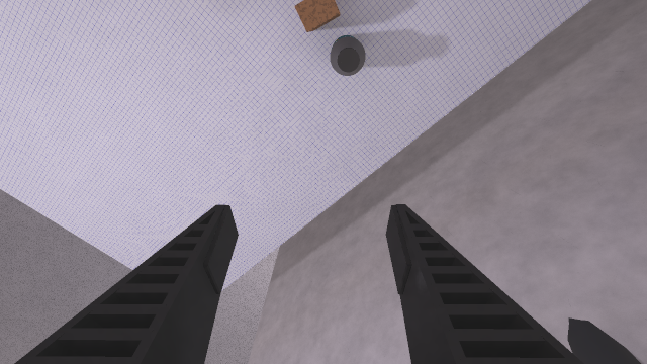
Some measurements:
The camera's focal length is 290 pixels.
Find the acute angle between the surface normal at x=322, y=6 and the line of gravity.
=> about 0 deg
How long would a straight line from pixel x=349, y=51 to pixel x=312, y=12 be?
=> about 7.0 cm
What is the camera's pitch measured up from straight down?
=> about 28 deg
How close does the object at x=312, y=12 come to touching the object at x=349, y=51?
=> about 2.9 cm
